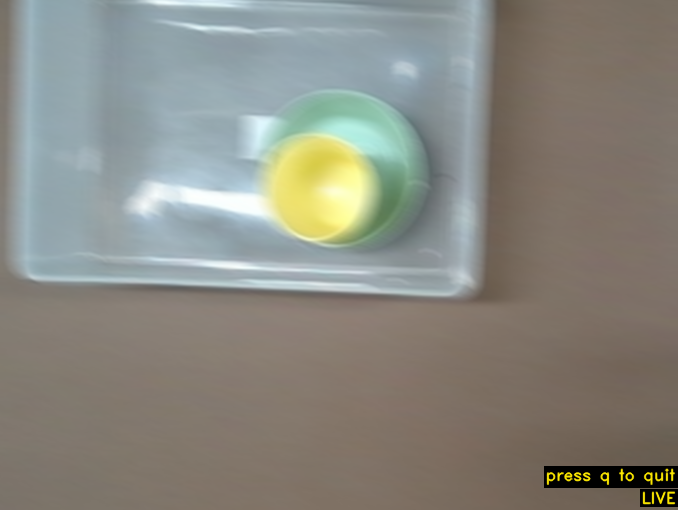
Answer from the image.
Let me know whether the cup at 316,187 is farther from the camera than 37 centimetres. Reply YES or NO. YES
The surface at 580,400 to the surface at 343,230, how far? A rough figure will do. about 24 centimetres
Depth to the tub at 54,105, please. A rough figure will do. about 63 centimetres
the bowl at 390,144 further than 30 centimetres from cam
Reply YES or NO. YES
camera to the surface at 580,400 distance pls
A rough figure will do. about 63 centimetres
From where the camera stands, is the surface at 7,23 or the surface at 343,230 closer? the surface at 343,230
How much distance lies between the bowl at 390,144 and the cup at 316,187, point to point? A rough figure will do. about 8 centimetres
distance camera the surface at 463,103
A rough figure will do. about 65 centimetres
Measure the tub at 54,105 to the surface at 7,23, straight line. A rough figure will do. about 11 centimetres
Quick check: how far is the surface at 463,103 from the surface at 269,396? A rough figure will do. about 29 centimetres
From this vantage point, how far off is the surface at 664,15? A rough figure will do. about 62 centimetres
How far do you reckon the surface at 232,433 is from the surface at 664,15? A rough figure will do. about 49 centimetres
